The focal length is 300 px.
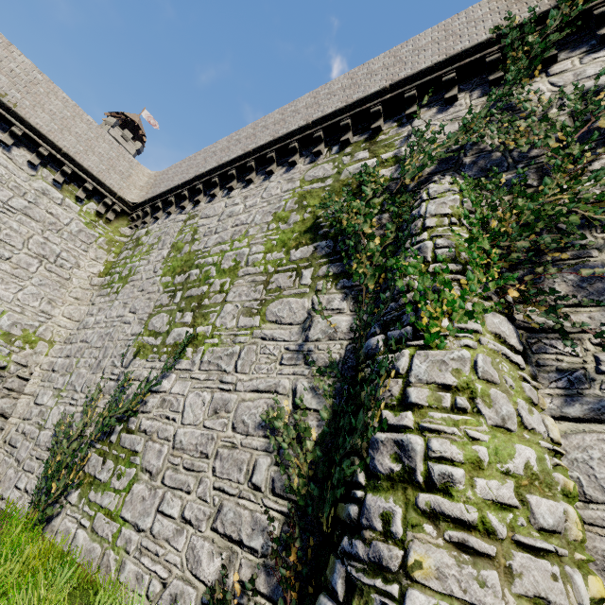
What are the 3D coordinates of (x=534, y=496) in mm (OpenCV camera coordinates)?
(2315, 1938, 3018)

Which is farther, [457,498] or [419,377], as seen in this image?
[419,377]

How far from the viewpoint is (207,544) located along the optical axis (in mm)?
5266

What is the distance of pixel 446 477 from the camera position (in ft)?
10.3

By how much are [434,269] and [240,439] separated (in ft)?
15.7

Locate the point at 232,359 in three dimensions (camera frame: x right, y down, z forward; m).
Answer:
(-1.69, 1.37, 7.27)

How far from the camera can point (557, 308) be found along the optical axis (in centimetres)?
408

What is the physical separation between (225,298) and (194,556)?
18.7ft

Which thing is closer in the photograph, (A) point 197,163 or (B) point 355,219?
(B) point 355,219

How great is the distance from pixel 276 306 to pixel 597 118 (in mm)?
6911

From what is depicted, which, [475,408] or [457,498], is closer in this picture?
[457,498]

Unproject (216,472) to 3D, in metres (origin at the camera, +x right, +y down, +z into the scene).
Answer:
(-1.67, 3.31, 5.90)

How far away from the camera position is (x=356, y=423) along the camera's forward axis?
14.0ft

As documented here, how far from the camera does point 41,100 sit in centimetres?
1330

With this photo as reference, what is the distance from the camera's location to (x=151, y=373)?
8625mm

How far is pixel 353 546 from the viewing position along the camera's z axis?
11.2 ft

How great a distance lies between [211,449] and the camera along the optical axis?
6.24 meters

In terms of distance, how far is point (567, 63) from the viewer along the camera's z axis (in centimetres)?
665

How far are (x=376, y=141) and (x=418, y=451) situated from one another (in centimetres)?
843

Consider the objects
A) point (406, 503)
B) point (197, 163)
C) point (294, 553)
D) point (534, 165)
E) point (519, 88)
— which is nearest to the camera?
point (406, 503)

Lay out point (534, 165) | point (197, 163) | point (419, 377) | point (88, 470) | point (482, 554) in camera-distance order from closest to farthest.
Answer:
point (482, 554) → point (419, 377) → point (534, 165) → point (88, 470) → point (197, 163)

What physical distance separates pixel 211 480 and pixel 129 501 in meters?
2.38

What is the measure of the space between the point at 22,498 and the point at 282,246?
34.3ft
